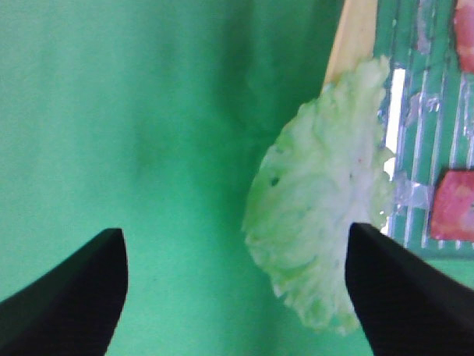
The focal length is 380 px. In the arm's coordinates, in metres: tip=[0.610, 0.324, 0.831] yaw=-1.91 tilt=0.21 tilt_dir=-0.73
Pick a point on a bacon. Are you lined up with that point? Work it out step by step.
Bacon: pixel (468, 20)
Where the gripper would land: (217, 177)
Error right in the image ~ 0.139 m
Error up in the image ~ 0.089 m
Image right, in the arm's axes = (cos(yaw), sin(yaw)) = (cos(-1.91), sin(-1.91)) = (-0.333, -0.943)
Image up, in the arm's axes = (-sin(yaw), cos(yaw)) = (0.943, -0.333)
Move = error right * image right + error up * image up = 0.139 * (-0.333, -0.943) + 0.089 * (0.943, -0.333) = (0.038, -0.161) m
New position = tip + move = (0.610, 0.324) + (0.038, -0.161) = (0.648, 0.163) m
Length of the move = sqrt(0.038**2 + (-0.161)**2) = 0.165 m
Lined up (within 0.02 m)? 0.165 >= 0.02, so no
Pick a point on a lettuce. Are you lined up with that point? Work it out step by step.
Lettuce: pixel (320, 182)
Where the gripper would land: (217, 177)
Error right in the image ~ 0.037 m
Error up in the image ~ 0.014 m
Image right, in the arm's axes = (cos(yaw), sin(yaw)) = (cos(-1.91), sin(-1.91)) = (-0.333, -0.943)
Image up, in the arm's axes = (-sin(yaw), cos(yaw)) = (0.943, -0.333)
Move = error right * image right + error up * image up = 0.037 * (-0.333, -0.943) + 0.014 * (0.943, -0.333) = (0.001, -0.040) m
New position = tip + move = (0.610, 0.324) + (0.001, -0.040) = (0.611, 0.284) m
Length of the move = sqrt(0.001**2 + (-0.040)**2) = 0.040 m
Lined up (within 0.02 m)? 0.040 >= 0.02, so no
